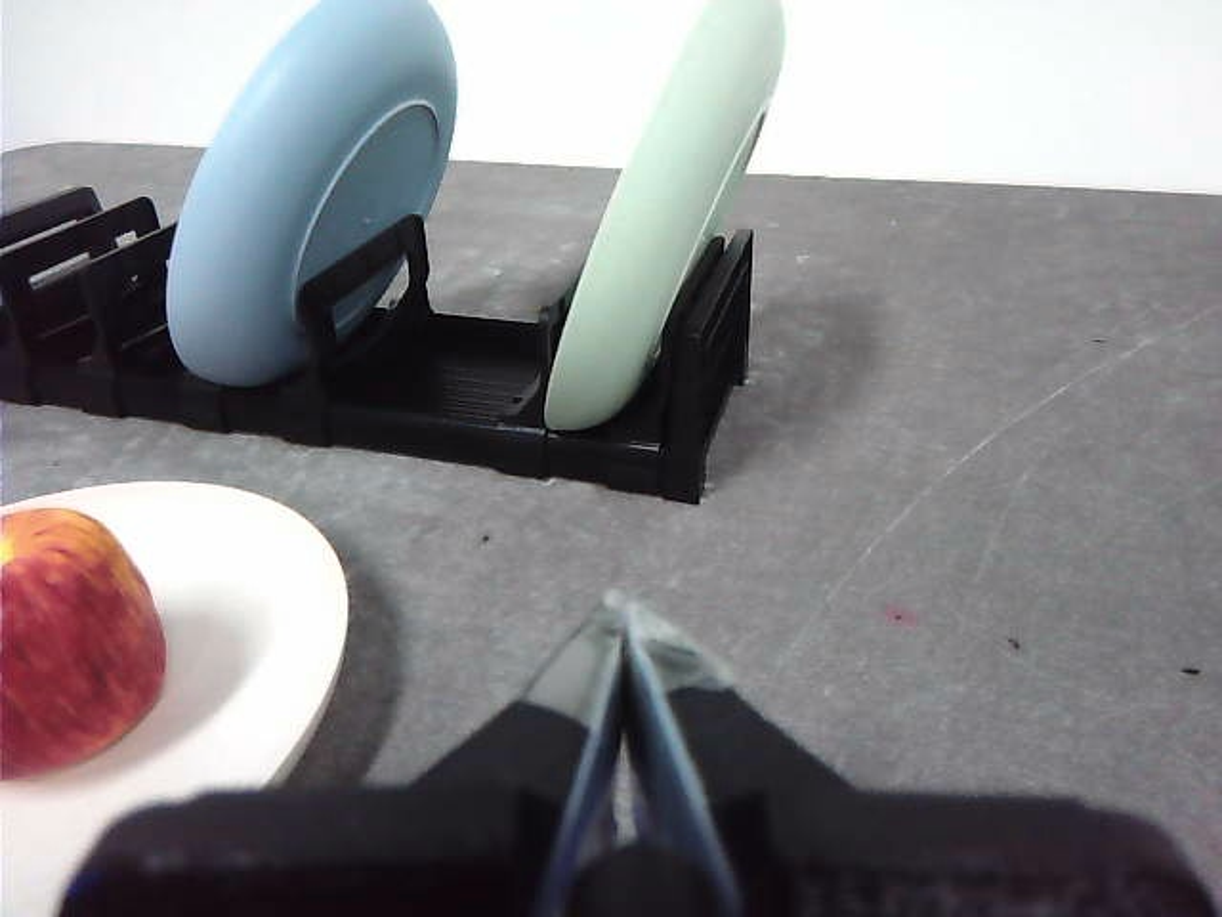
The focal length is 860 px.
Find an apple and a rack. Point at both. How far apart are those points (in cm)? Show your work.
Apple: pixel (83, 640), depth ≈ 23.4 cm
Rack: pixel (426, 383), depth ≈ 44.5 cm
Gap across the image ≈ 9.8 cm
Depth gap = 44.5 − 23.4 = 21.1 cm
Total distance = √(gap across the image² + depth gap²) = √(9.8² + 21.1²) = 23.3 cm
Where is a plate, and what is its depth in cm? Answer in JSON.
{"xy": [243, 577], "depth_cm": 31.3}
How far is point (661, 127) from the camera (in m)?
0.269
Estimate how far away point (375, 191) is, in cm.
38.7
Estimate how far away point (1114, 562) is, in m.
0.320
